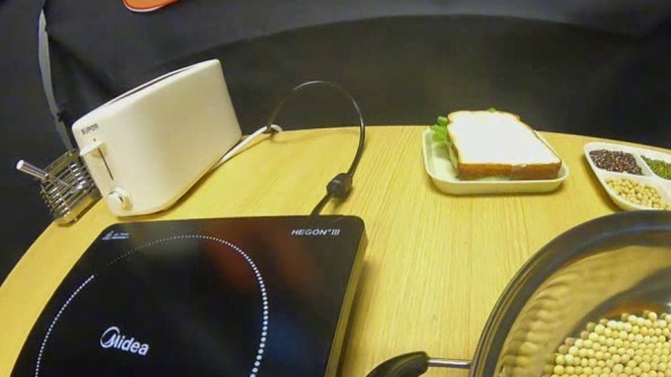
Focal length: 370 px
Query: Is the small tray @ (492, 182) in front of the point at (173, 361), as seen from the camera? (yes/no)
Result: No
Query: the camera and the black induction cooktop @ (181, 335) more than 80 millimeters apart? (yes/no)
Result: Yes
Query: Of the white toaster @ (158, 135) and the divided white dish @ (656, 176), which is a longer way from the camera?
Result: white toaster
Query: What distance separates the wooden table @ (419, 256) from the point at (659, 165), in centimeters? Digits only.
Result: 34.1
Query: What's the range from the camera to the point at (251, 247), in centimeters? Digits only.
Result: 25.2
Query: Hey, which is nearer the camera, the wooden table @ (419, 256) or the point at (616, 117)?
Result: wooden table @ (419, 256)
